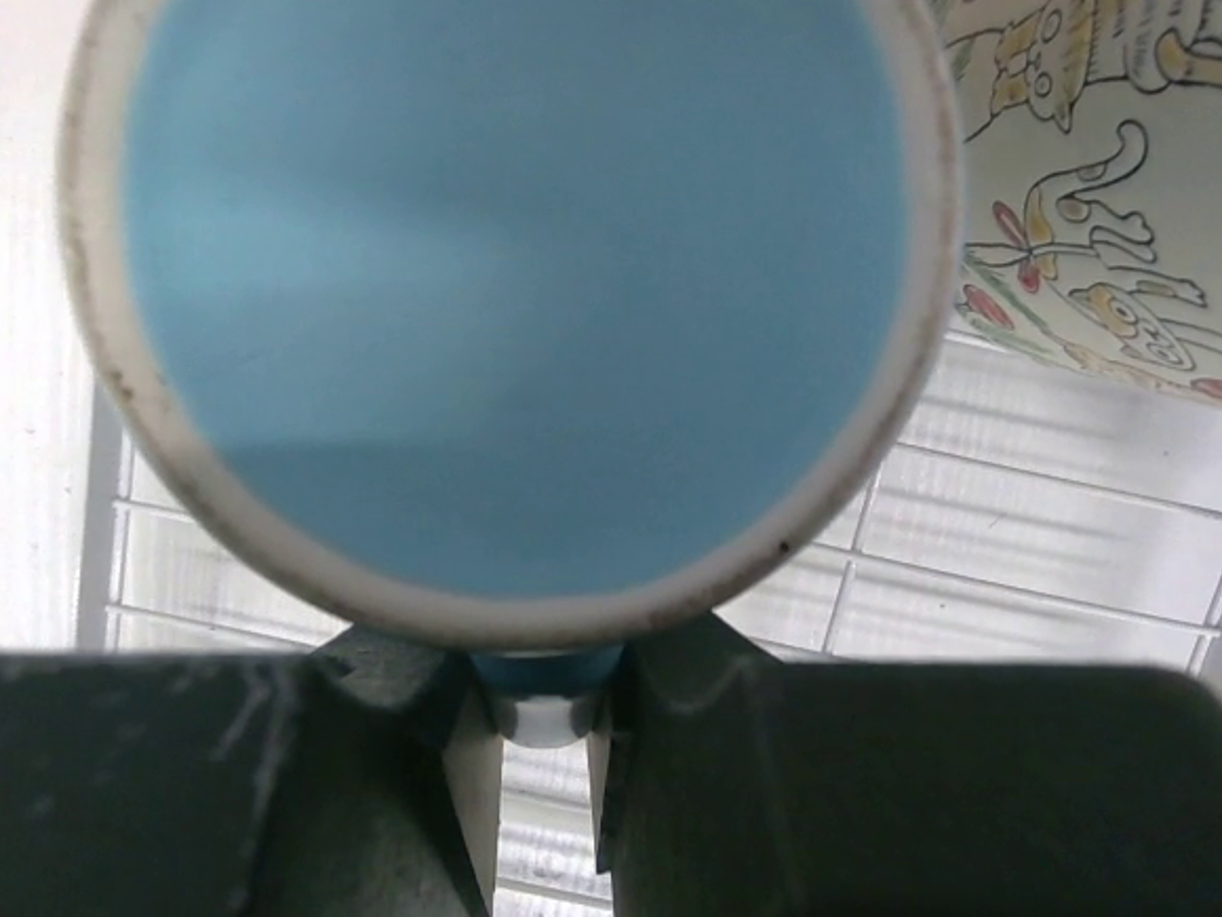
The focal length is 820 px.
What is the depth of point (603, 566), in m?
0.066
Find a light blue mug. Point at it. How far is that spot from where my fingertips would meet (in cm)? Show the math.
Where the fingertips would meet: pixel (547, 514), depth: about 14.9 cm
Light blue mug: pixel (513, 241), depth: about 6.5 cm
Forward = object depth - fingertip depth = 6.5 - 14.9 = -8.4 cm
Right of the fingertips: about -0.2 cm
Down from the fingertips: about -3.1 cm
Distance = sqrt(forward^2 + right^2 + down^2) = sqrt((-8.4)^2 + (-0.2)^2 + (-3.1)^2) = 9.0 cm
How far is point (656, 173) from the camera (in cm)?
6.4
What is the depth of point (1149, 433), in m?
0.220
